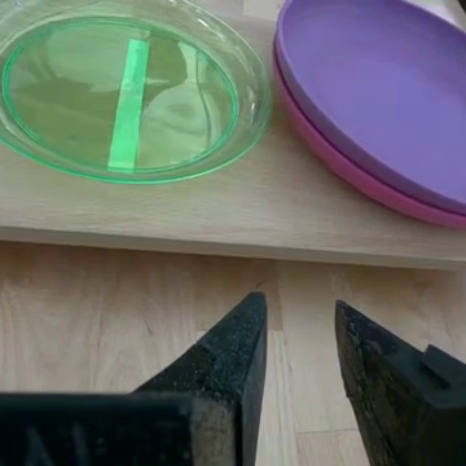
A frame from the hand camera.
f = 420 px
1. Pushed sideways the long way to the frame's border, which border does the purple plate near <409, 95> hit, left or right?
left
2. Splitting the image down the middle, would the right piece hold less or more of the purple plate near <409, 95> than the left piece?
more
